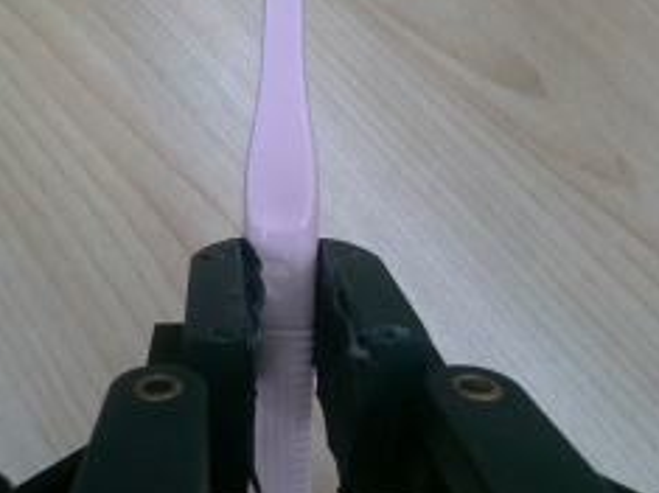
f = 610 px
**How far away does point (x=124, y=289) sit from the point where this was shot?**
Roughly 17.3 cm.

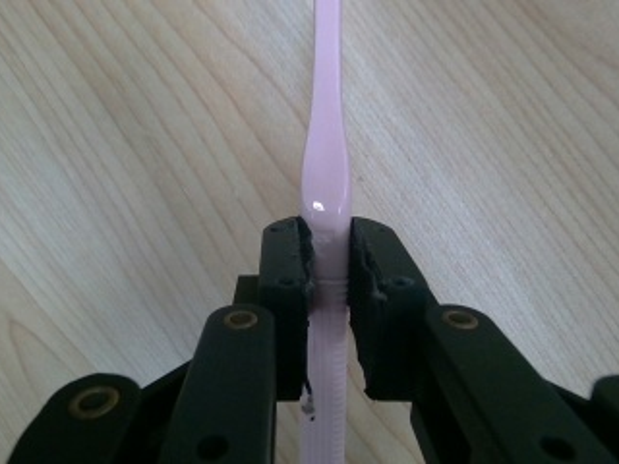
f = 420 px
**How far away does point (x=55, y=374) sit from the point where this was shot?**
Roughly 14.7 cm.

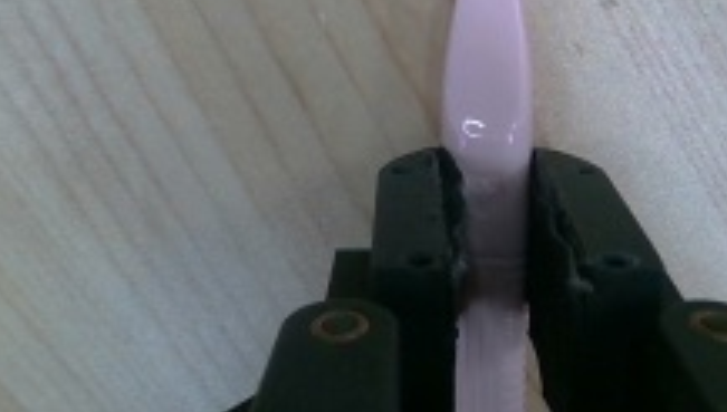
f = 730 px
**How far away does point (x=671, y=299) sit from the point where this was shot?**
Roughly 7.2 cm.

